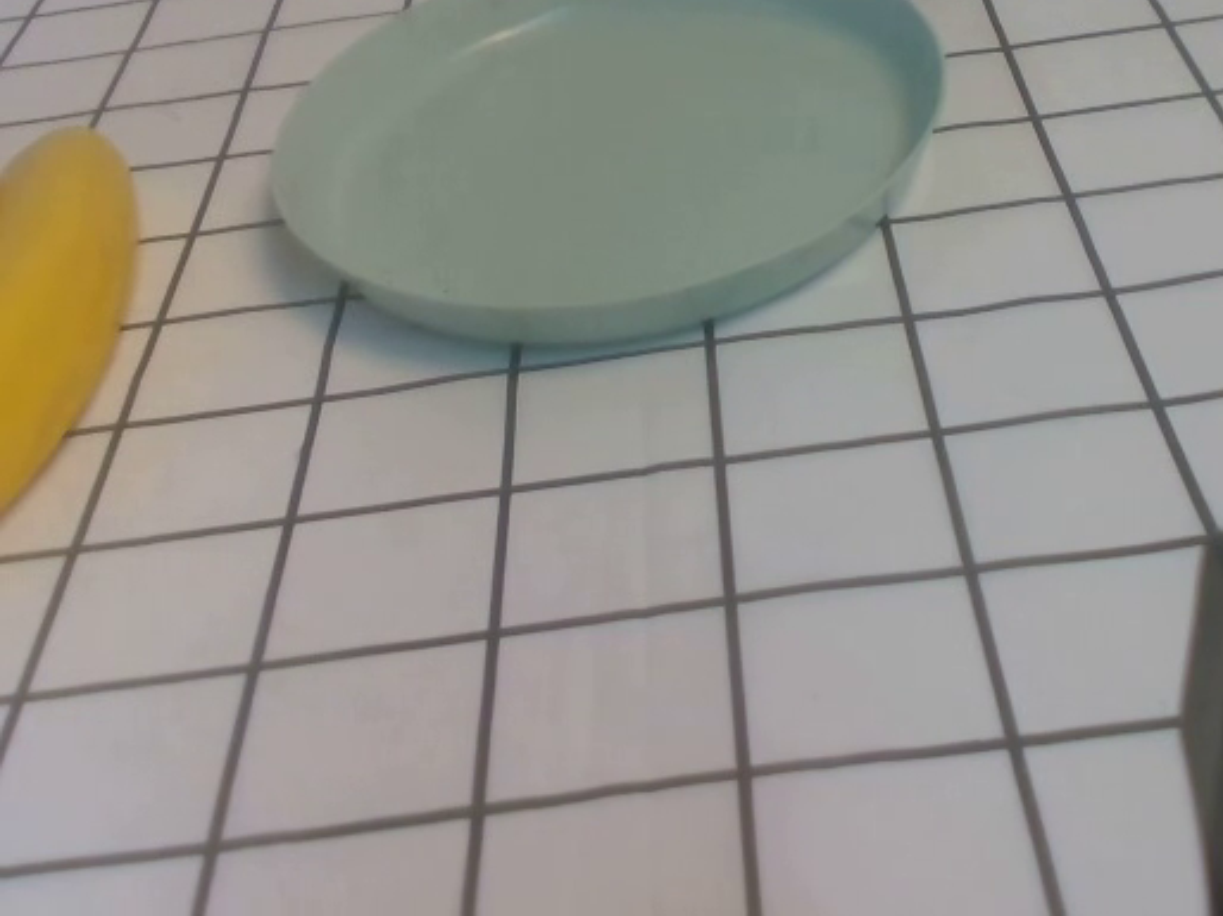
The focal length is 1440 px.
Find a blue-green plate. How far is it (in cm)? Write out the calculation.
Pixel: (607, 132)
Edge pixels: (286, 226), (942, 63)
Apparent size = √((942 - 286)² + (226 - 63)²) = 676 px
True size ≈ 18.3 cm
Distance = focal length × true size / apparent size = 1440 × 18.3 / 676 = 39.0 cm
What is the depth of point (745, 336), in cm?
35.4
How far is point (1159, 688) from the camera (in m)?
0.27
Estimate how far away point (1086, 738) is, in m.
0.26
